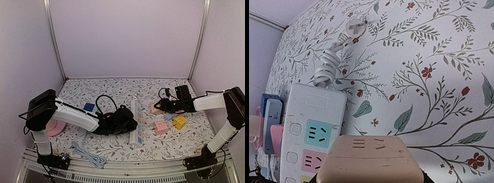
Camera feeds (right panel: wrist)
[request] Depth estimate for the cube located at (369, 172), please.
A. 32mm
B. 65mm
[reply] B. 65mm
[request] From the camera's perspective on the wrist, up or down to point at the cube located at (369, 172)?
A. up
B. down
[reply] A. up
